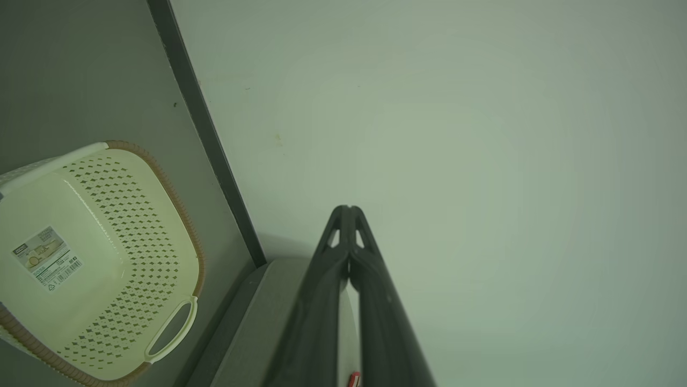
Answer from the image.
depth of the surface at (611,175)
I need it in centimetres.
54.5 cm.

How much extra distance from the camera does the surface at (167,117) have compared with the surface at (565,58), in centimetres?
11.1 cm.

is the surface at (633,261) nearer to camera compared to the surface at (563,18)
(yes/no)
No.

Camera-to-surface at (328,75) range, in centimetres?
56.2 cm.

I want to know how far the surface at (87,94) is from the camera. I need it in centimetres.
43.1 cm.

